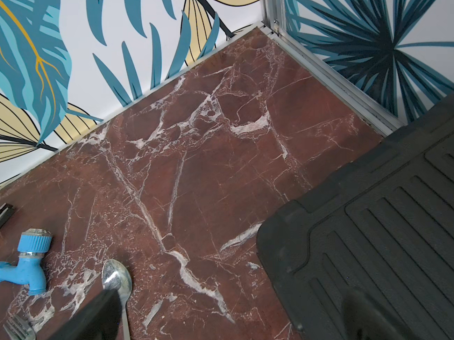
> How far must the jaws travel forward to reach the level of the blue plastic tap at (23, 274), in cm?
16.8 cm.
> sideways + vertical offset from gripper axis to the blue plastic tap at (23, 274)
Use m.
0.293 m to the left / 0.189 m down.
